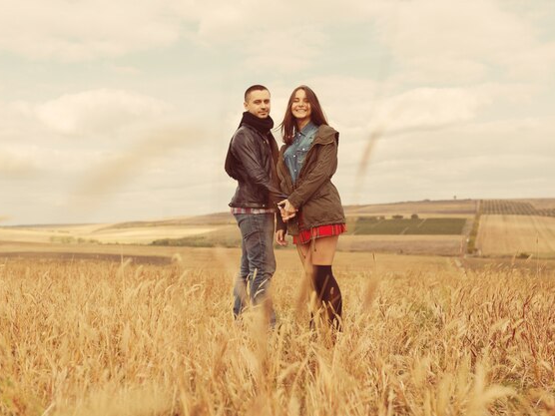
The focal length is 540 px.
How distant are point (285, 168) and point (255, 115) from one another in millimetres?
506

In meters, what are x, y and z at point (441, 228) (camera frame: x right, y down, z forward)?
(15.28, 1.95, 50.29)

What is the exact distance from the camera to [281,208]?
4.21 m

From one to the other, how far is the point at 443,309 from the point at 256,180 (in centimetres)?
207

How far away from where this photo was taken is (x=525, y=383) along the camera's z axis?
334 centimetres

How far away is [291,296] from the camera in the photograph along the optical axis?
6230mm

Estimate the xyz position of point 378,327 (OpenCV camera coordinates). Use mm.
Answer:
(684, 809, 3645)

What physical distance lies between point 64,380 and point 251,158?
2.26m

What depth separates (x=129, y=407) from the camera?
83.0 inches

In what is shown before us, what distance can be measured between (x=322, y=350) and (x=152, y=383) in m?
0.88

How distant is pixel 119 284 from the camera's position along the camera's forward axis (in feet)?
19.2

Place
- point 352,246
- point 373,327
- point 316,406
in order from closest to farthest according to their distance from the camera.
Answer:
point 316,406 < point 373,327 < point 352,246

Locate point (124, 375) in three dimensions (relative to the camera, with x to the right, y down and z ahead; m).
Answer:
(-0.81, 0.89, 2.83)

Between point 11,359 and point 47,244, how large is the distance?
32493 millimetres

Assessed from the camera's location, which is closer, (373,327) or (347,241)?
(373,327)

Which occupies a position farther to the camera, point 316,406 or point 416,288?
point 416,288

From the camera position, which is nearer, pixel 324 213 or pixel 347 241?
pixel 324 213

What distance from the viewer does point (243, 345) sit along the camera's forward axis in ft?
9.80

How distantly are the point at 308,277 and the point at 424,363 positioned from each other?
0.63 metres

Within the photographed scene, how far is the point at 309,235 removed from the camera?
424 centimetres

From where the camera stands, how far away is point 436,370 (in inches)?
122

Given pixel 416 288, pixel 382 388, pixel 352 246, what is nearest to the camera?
pixel 382 388

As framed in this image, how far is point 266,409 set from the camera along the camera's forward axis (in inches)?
76.7
